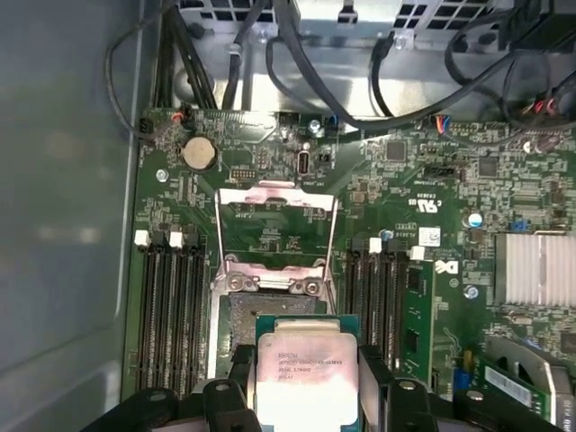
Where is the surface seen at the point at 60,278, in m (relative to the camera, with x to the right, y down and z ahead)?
(-0.101, 0.026, 0.159)

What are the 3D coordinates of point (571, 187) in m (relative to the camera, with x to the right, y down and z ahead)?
(0.178, -0.020, 0.220)

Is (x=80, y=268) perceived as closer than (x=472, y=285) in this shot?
Yes

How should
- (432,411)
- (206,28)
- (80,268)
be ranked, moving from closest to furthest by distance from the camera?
(432,411) < (80,268) < (206,28)

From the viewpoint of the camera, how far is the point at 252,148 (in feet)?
0.74

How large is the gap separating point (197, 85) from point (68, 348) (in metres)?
0.17

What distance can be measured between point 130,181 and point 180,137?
0.136ft

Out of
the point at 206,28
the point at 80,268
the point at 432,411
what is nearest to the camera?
the point at 432,411

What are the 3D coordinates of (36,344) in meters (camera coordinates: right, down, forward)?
(-0.103, 0.051, 0.145)

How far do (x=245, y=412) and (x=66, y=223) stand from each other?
0.12m

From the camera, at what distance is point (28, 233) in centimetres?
13.8

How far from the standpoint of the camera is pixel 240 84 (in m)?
0.24

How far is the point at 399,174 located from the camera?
222 millimetres

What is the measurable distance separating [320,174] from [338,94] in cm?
6.0

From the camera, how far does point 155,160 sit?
225 mm

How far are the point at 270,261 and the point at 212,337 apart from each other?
0.188ft

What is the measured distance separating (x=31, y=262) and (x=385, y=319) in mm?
182

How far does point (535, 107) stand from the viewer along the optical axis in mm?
217

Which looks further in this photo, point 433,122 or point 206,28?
point 206,28

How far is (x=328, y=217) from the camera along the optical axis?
22.1 cm

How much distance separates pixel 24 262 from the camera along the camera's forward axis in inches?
5.39

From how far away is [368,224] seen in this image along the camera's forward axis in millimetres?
221
